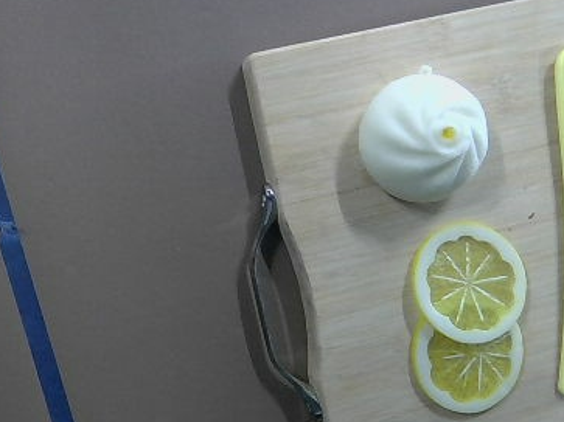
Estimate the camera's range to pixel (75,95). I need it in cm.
It's 33.2 centimeters away.
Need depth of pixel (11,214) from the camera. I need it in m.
I'd say 0.325 meters.
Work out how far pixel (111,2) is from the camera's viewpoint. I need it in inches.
It's 13.3 inches away.
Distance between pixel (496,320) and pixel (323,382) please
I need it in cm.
9.0 centimeters or so.
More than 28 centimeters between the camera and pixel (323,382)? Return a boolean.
True
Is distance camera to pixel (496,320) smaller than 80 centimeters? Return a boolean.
True
